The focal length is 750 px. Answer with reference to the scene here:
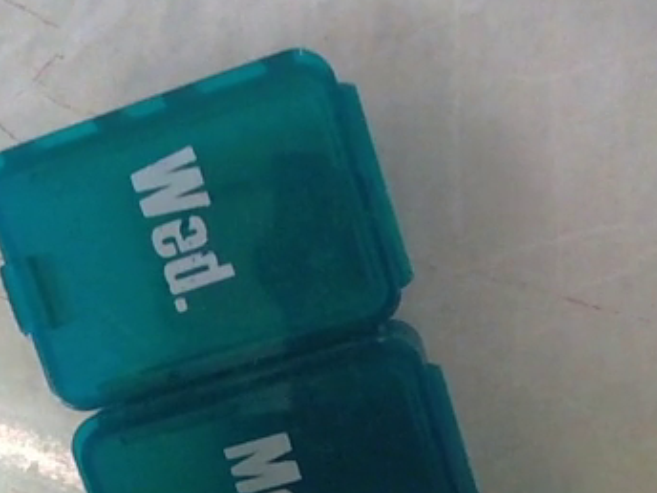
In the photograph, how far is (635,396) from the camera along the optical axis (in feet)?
0.309

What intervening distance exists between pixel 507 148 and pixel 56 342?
58 mm

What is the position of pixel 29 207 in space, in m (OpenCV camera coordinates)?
(-0.031, -0.004, 0.078)

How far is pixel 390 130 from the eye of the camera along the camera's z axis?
9.6 cm

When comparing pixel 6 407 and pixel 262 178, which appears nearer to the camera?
pixel 262 178

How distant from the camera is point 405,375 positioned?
7.8 cm

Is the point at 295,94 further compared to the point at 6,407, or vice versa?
the point at 6,407

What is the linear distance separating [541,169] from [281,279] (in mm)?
38

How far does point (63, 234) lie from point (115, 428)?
0.071ft

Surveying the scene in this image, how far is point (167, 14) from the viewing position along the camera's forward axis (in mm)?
98

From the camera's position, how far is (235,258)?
7.8 centimetres

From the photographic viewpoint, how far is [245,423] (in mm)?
79

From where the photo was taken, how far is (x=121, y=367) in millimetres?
80

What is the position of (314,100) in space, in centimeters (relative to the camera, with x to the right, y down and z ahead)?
(-0.1, -1.4, 7.7)

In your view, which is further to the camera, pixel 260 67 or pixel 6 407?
pixel 6 407

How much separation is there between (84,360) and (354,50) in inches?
1.94

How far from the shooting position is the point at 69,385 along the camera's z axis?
0.262ft

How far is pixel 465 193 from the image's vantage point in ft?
0.312

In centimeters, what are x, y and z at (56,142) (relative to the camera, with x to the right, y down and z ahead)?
(-2.8, -1.1, 7.8)

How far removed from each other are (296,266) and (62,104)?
0.142ft

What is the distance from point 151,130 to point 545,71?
0.048 m
